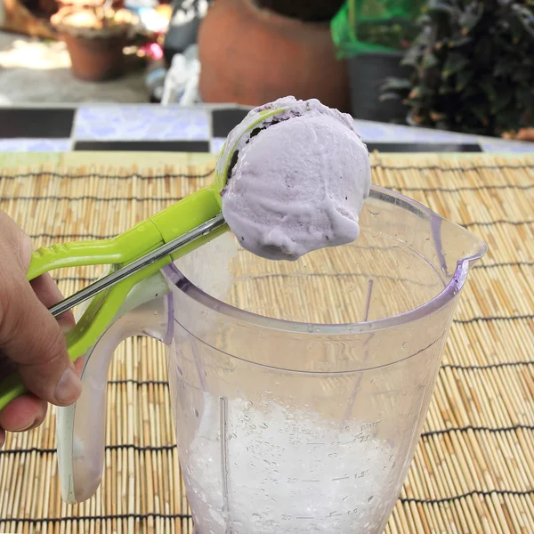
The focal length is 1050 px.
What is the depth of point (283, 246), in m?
0.414
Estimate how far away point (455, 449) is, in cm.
52.4
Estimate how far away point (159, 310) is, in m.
0.430
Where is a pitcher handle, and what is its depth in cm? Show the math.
Location: (93, 391)
Endpoints: (61, 496), (159, 271)
Size in the image = √((159 - 61)² + (496 - 271)²) = 245 px
Actual size ≈ 10.3 cm
Depth = focal length · actual size / size in the image = 1050 · 10.3 / 245 = 44.1 cm
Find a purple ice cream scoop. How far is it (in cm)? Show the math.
Location: (296, 182)
Endpoints: (262, 256), (330, 109)
Size in the image = √((330 - 262)² + (256 - 109)²) = 162 px
Actual size ≈ 6.4 cm
Depth = focal length · actual size / size in the image = 1050 · 6.4 / 162 = 41.5 cm
